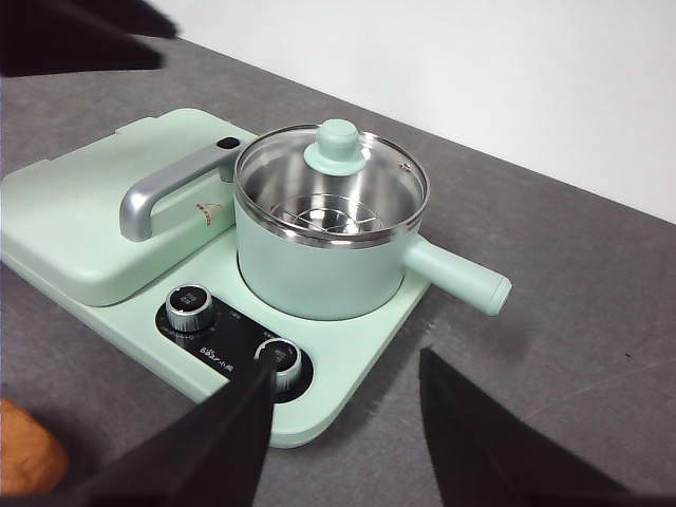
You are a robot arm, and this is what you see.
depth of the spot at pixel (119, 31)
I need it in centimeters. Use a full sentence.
The depth of the spot at pixel (119, 31) is 23.6 cm.

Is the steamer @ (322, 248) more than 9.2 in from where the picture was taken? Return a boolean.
True

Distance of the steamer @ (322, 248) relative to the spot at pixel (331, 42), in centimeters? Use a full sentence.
Measured point to point, the spot at pixel (331, 42) and the steamer @ (322, 248) are 57.5 cm apart.

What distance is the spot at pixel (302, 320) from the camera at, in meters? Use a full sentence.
In this image, the depth of the spot at pixel (302, 320) is roughly 0.384 m.

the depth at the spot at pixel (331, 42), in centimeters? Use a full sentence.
The depth of the spot at pixel (331, 42) is 79.3 cm.

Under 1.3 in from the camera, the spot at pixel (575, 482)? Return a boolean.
False

